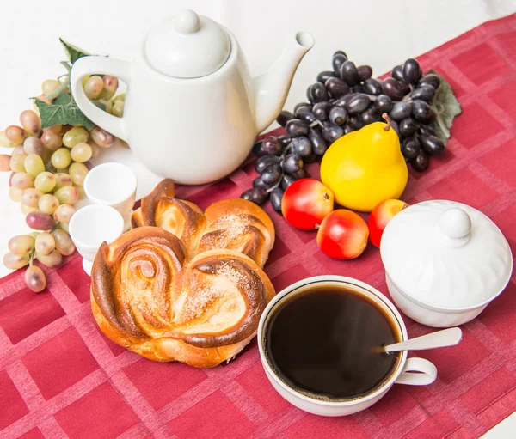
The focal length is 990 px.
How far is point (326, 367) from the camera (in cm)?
72.7
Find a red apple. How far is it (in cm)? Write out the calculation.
Pixel: (306, 204)
Endpoints: (286, 221), (327, 187)
Size in the image = sqrt((327 - 286)^2 + (221 - 187)^2) = 53 px
Physical size: about 4.4 cm
Depth = focal length * physical size / size in the image = 990 * 4.4 / 53 = 82.2 cm
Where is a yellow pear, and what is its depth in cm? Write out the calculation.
Pixel: (365, 167)
Endpoints: (335, 200), (396, 132)
Size in the image = sqrt((396 - 335)^2 + (200 - 132)^2) = 91 px
Physical size: about 7.5 cm
Depth = focal length * physical size / size in the image = 990 * 7.5 / 91 = 81.6 cm
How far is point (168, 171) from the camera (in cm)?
85.3
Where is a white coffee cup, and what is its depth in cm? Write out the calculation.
Pixel: (354, 403)
Endpoints: (260, 324), (433, 381)
Size in the image = sqrt((433 - 260)^2 + (381 - 324)^2) = 182 px
Physical size: about 13.1 cm
Depth = focal length * physical size / size in the image = 990 * 13.1 / 182 = 71.3 cm
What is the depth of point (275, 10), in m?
1.04
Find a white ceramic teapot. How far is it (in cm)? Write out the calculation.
Pixel: (191, 97)
Endpoints: (81, 109), (289, 85)
Size in the image = sqrt((289 - 81)^2 + (109 - 85)^2) = 209 px
Physical size: about 17.0 cm
Depth = focal length * physical size / size in the image = 990 * 17.0 / 209 = 80.5 cm
